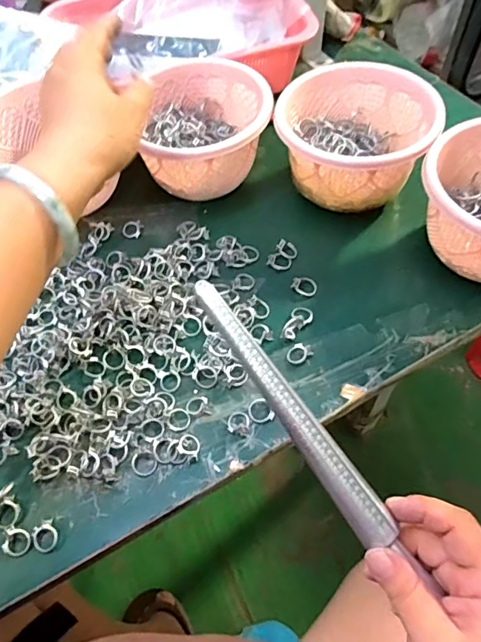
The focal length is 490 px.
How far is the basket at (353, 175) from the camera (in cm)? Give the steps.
Edge pixels: (273, 126), (445, 126)
True size ≈ 17.2 cm
Apparent size = 445 - 273 = 172 px
Distance = focal length * true size / apparent size = 490 * 17.2 / 172 = 49.0 cm
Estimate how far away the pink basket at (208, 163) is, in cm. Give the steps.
Edge pixels: (207, 58), (207, 201)
True size ≈ 14.8 cm
Apparent size = 201 - 58 = 143 px
Distance = focal length * true size / apparent size = 490 * 14.8 / 143 = 50.7 cm
